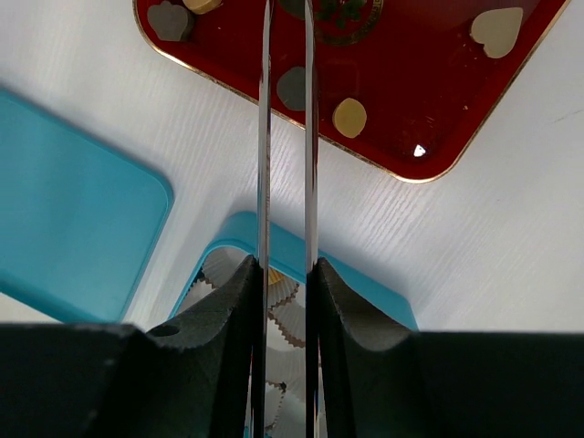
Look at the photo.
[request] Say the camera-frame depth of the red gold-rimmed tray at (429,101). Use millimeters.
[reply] 247 mm
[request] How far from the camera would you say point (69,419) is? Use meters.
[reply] 0.029 m
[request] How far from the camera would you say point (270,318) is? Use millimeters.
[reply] 290 mm
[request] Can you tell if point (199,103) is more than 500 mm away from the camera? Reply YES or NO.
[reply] NO
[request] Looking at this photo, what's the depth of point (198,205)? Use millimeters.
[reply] 295 mm
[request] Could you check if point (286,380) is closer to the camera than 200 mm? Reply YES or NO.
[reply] NO
